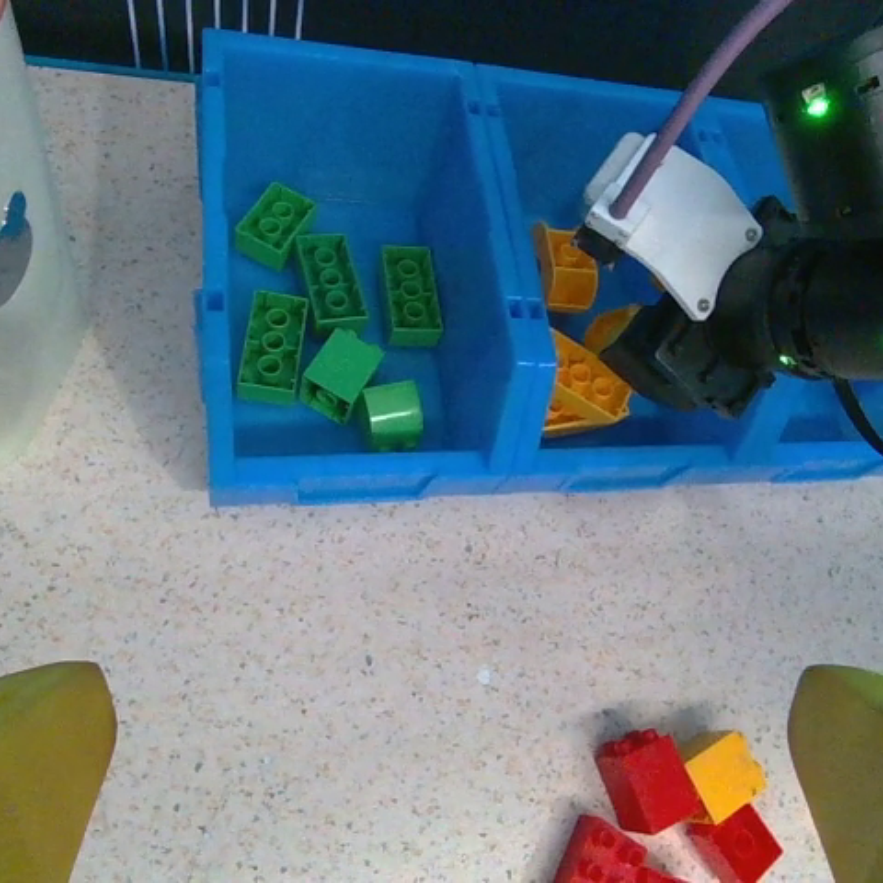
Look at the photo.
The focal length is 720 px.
- If this photo were flipped left-to-right, would the green brick at column 273, row 354 be to the right or left of the orange block at column 567, row 267?
- Right.
- Is a leftward sweep from the image centre the one that risks meeting the green brick at column 273, row 354?
- Yes.
- Which way should the camera turn, right or left, for the red block at column 652, row 791 to leave the frame before whatever is at the centre of the current view does?
- Left.
- If you faced the camera, which of your ears, left or right, would be nearer to the red block at column 652, row 791?
- Left.
